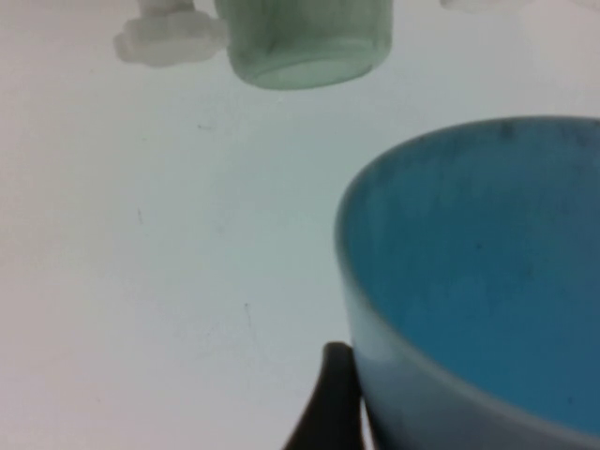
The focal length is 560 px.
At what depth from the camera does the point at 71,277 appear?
0.284 m

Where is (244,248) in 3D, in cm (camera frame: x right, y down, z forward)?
(-2.6, 0.9, 30.8)

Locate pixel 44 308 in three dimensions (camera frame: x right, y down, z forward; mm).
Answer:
(-120, 38, 278)

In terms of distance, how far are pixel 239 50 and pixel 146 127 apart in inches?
4.46

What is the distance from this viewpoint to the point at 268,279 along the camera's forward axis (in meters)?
0.314

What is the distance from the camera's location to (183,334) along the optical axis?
0.999ft

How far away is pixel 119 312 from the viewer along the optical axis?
0.295m

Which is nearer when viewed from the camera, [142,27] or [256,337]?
[142,27]

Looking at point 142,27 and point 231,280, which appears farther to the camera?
point 231,280

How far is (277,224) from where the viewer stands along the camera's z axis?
318mm

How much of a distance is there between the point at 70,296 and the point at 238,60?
6.28 inches

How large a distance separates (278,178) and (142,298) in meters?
0.099

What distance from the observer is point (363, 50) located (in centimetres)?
19.1

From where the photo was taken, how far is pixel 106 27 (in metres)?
0.272

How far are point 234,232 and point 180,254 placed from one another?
31 millimetres

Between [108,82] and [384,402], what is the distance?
0.233 meters

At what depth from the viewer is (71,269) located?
284mm

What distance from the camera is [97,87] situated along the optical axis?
27.6 centimetres

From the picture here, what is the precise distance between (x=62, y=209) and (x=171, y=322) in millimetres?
80

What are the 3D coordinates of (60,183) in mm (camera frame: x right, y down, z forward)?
(-113, -24, 278)
